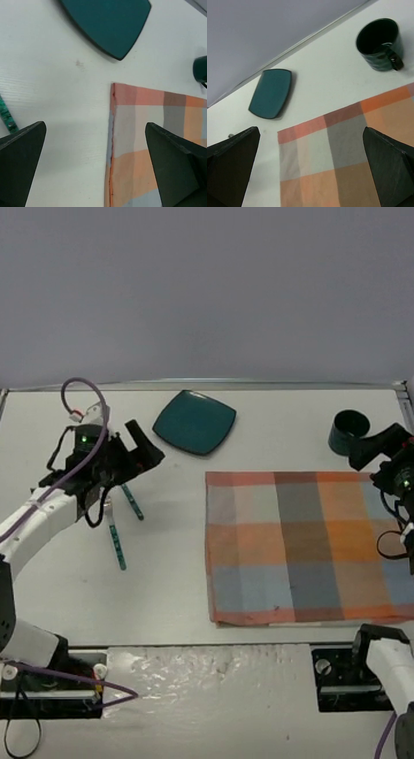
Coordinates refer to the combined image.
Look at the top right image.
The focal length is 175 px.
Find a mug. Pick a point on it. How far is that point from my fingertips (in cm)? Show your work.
Where the fingertips would meet: pixel (310, 129), depth ≈ 14.9 cm
Mug: pixel (378, 42), depth ≈ 41.9 cm
Forward = object depth - fingertip depth = 41.9 - 14.9 = 27.0 cm
Right of the fingertips ≈ 16.6 cm
Down from the fingertips ≈ -17.3 cm
Distance = √(forward² + right² + down²) = √(27.0² + 16.6² + (-17.3)²) = 36.1 cm
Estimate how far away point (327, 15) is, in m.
0.574
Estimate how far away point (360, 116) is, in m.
0.407
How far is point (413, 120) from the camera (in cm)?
34.0
